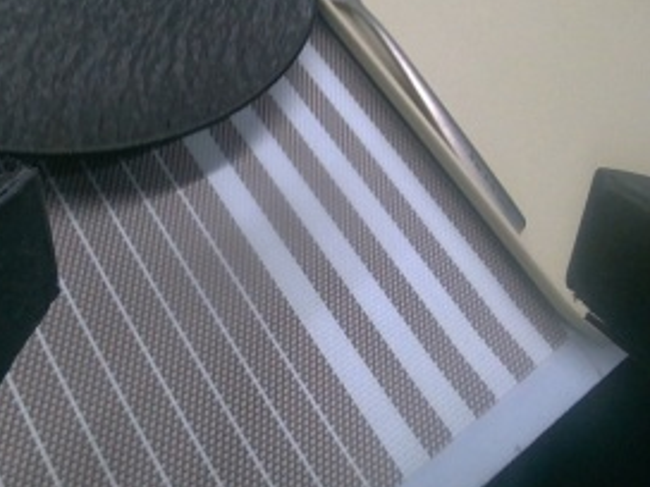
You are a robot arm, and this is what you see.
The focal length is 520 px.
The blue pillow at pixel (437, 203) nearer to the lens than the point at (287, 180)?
blue pillow not found
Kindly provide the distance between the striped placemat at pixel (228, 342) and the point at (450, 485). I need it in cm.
8.6
